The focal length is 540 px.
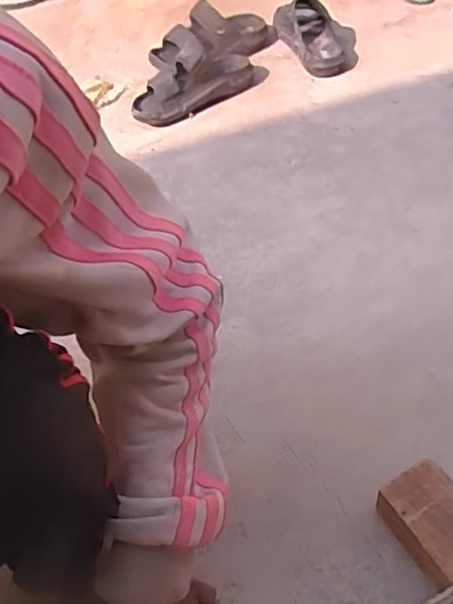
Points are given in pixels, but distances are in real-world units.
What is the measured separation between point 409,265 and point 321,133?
0.374 metres

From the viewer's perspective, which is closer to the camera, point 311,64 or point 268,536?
point 268,536

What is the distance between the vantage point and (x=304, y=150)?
1059 mm

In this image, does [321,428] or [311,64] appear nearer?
[321,428]

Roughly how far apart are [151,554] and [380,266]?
59.1 cm

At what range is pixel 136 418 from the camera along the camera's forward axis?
372 mm

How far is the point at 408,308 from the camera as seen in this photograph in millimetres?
768

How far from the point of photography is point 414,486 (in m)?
0.515

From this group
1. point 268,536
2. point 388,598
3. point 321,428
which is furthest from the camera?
point 321,428

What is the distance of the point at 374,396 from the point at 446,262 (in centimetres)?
26.9

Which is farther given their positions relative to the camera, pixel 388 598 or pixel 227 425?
pixel 227 425

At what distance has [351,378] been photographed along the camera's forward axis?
0.696 metres

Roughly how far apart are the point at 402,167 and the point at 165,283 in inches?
29.65

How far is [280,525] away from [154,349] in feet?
0.990

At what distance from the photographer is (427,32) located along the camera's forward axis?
4.339 ft

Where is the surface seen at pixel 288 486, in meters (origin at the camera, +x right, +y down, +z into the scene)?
(0.073, 0.216, 0.593)

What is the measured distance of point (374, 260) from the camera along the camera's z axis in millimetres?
839

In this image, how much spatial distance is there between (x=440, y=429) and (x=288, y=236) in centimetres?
40.9

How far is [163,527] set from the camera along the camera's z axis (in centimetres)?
36.0

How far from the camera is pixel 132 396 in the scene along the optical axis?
37.1 centimetres

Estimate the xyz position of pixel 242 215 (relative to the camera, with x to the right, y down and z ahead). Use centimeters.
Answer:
(3.3, -13.5, 95.1)

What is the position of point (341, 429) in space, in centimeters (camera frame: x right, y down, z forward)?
(14.5, 16.2, 64.6)

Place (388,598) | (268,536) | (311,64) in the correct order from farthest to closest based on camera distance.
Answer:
(311,64) > (268,536) > (388,598)
